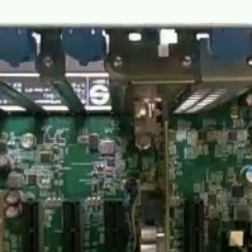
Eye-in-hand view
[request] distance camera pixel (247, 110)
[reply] about 0.26 meters
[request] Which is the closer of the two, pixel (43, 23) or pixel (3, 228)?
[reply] pixel (43, 23)
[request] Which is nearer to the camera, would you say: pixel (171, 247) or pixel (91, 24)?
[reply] pixel (91, 24)
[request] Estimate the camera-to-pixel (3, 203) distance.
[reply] about 0.25 meters
